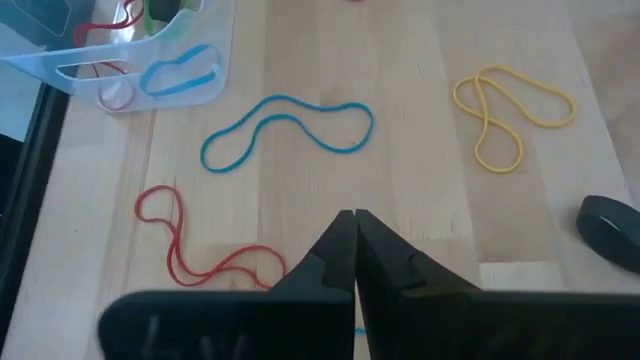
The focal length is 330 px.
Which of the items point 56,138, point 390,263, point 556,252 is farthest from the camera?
point 56,138

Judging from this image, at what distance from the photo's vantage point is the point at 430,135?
0.23 meters

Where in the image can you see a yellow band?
(525, 110)

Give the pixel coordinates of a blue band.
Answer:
(283, 117)

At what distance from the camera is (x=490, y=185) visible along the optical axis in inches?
8.22

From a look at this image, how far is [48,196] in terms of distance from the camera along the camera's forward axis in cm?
26.0

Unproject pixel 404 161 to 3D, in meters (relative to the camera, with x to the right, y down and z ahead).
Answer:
(0.058, -0.013, 0.223)

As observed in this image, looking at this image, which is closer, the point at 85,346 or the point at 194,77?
the point at 85,346

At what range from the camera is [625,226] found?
172 mm

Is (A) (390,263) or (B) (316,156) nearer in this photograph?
(A) (390,263)

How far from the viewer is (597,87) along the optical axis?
0.719ft

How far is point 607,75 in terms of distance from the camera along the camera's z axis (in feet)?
0.72

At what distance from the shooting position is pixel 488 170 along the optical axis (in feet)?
0.70

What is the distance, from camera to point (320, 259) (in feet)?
0.24

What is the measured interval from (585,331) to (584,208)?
0.646ft

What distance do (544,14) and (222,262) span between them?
298 millimetres

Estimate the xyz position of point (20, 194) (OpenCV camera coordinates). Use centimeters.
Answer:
(-24.5, 1.2, 26.4)

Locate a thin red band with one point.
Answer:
(178, 239)

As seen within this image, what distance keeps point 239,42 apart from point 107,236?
18.8 cm

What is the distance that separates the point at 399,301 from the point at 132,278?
0.22m
